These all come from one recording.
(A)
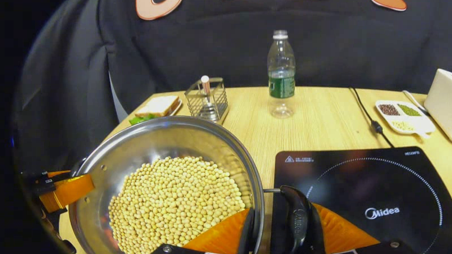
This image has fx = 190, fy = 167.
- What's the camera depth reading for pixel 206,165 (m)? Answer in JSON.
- {"answer_m": 0.246}
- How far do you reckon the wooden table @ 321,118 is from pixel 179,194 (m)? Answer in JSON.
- {"answer_m": 0.385}
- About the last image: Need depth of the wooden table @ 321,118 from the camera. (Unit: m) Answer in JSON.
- {"answer_m": 0.420}
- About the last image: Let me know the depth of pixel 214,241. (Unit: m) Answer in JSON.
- {"answer_m": 0.090}
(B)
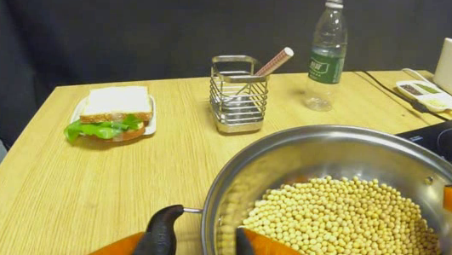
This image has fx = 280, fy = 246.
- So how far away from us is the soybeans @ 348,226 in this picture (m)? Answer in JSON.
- {"answer_m": 0.217}
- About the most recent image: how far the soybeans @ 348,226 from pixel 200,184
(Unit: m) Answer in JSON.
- {"answer_m": 0.172}
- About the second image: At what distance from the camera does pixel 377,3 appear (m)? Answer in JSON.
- {"answer_m": 0.645}
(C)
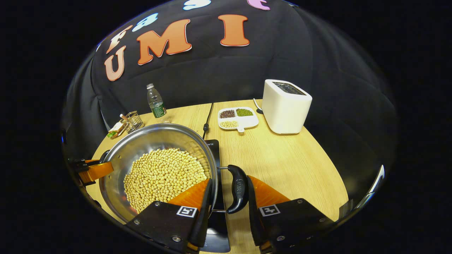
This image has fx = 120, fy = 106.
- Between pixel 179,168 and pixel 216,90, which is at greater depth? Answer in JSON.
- {"answer": "pixel 216,90"}
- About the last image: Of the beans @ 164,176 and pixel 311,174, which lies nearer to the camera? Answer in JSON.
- {"answer": "beans @ 164,176"}
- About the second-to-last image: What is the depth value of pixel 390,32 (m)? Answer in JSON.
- {"answer_m": 0.701}
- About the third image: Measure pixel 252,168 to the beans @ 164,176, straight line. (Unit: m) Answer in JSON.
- {"answer_m": 0.224}
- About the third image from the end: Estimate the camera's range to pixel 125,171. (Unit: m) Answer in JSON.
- {"answer_m": 0.254}
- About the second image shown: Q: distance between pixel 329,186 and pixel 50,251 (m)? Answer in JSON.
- {"answer_m": 0.279}
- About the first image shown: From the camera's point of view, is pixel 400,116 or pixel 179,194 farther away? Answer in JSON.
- {"answer": "pixel 400,116"}
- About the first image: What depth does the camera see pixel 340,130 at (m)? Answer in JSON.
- {"answer_m": 0.368}
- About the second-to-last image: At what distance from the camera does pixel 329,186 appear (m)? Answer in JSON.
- {"answer_m": 0.257}
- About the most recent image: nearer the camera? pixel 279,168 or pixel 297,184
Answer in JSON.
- {"answer": "pixel 297,184"}
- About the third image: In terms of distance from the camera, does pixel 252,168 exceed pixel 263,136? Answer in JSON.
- {"answer": false}
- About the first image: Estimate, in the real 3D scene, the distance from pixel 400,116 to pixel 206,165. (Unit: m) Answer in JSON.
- {"answer_m": 0.512}
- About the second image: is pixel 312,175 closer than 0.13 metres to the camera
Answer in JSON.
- {"answer": false}
